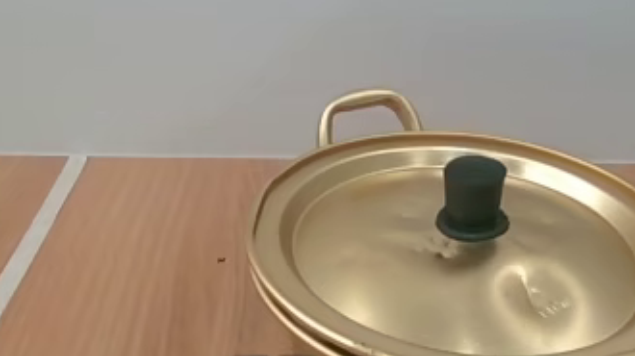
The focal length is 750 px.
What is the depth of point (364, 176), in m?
0.336
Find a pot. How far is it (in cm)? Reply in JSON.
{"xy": [478, 320], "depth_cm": 24.7}
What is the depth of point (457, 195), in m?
0.275
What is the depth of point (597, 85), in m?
0.481
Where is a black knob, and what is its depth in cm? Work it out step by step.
Position in the image: (474, 197)
Edge pixels: (470, 241), (473, 154)
Span in the image = sqrt((473 - 470)^2 + (241 - 154)^2) = 87 px
True span: about 3.3 cm
Depth = focal length * true span / span in the image = 750 * 3.3 / 87 = 28.4 cm
